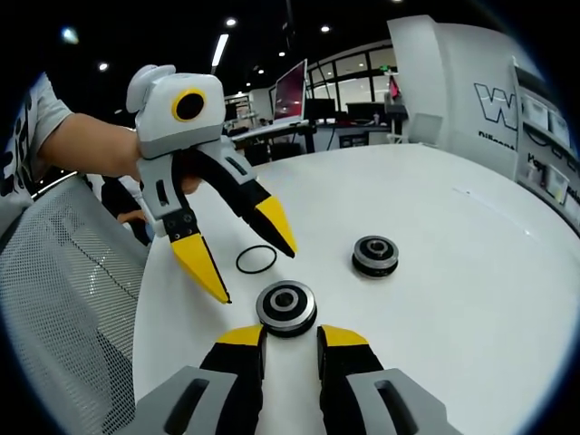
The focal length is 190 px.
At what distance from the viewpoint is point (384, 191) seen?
299mm

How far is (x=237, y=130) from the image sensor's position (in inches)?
29.83

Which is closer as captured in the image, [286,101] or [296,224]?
[296,224]

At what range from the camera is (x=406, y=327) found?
10.9 cm

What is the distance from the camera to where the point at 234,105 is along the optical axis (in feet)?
9.614

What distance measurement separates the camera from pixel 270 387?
0.090 meters

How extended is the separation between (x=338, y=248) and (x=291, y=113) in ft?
2.020

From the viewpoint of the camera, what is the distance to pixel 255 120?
3.941 m

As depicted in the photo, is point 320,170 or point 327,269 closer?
point 327,269

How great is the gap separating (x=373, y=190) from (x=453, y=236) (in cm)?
16.3

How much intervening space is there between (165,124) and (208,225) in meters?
0.188

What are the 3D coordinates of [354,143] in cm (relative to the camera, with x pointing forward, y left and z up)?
(191.9, -70.9, 98.9)

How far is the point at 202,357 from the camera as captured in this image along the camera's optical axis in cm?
10.7

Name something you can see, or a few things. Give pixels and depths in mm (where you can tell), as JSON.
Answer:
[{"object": "monitor", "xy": [291, 91], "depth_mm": 582}, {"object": "loose ring", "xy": [256, 259]}]

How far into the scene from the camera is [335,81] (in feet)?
10.473

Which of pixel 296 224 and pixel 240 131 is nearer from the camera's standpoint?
pixel 296 224

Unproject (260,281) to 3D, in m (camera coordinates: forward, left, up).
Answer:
(0.168, 0.028, -0.045)
